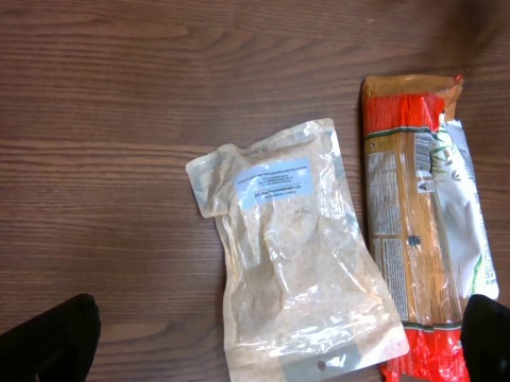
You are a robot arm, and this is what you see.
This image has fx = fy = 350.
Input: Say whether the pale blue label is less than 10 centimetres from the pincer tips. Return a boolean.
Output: false
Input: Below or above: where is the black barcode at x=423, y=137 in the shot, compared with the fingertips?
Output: above
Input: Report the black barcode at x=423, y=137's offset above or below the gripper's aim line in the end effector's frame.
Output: 2.1 centimetres down
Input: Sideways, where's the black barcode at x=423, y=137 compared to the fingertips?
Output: 13.5 centimetres right
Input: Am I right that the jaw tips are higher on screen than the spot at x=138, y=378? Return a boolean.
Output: true
